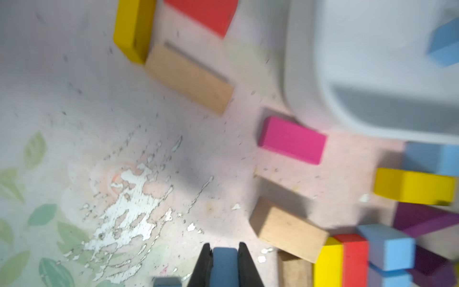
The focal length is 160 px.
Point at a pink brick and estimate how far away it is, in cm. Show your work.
Location: (292, 140)
Edges: (261, 129), (323, 150)
Span in the image = √((323 - 261)² + (150 - 129)²) = 65 px
Real span ≈ 6.1 cm
Depth = focal length × real span / span in the image = 160 × 6.1 / 65 = 15.0 cm
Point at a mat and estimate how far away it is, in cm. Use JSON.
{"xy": [74, 99], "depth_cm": 13.5}
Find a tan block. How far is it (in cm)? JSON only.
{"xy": [288, 233], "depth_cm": 14.0}
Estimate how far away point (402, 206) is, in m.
0.17
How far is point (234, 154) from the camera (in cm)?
15.6
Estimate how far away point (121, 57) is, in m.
0.14
